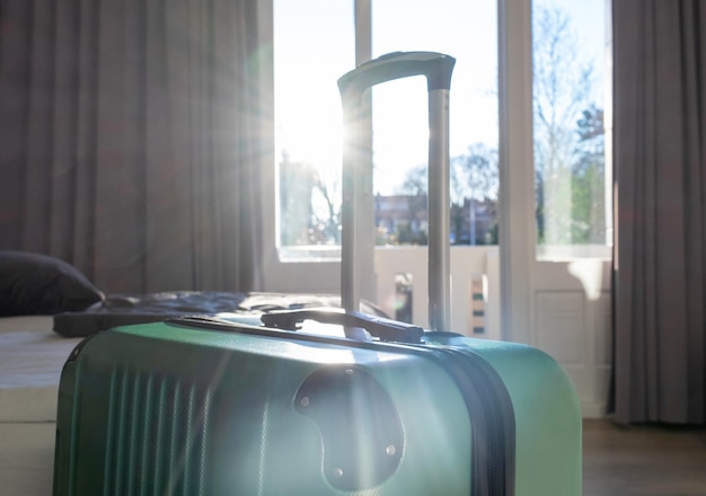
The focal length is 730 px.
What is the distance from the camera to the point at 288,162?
3516 mm

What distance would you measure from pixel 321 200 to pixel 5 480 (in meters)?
2.52

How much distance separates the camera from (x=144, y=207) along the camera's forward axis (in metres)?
3.25

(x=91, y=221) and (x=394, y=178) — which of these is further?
(x=394, y=178)

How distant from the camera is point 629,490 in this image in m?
2.25

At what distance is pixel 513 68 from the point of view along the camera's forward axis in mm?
3361

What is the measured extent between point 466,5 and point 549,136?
793 millimetres

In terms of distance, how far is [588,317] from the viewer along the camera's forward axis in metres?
3.32

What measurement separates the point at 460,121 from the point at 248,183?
4.03 ft

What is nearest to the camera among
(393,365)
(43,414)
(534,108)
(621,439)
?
(393,365)

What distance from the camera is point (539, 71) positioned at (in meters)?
3.42

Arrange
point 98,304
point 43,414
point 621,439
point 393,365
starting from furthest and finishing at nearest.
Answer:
point 621,439
point 98,304
point 43,414
point 393,365

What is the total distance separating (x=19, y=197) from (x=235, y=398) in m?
2.86

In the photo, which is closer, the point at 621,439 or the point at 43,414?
the point at 43,414

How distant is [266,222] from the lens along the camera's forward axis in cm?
343

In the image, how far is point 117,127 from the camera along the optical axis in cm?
324

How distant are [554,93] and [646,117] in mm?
477

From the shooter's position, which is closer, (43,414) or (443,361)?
(443,361)

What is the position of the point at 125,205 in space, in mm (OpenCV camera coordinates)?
(-1004, -187, 3240)

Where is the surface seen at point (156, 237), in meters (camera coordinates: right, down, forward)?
(-0.87, -0.05, 3.24)

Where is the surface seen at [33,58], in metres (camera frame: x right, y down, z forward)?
(-1.40, -0.83, 3.22)

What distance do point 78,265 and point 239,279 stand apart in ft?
2.32

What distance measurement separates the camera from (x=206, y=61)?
10.6ft
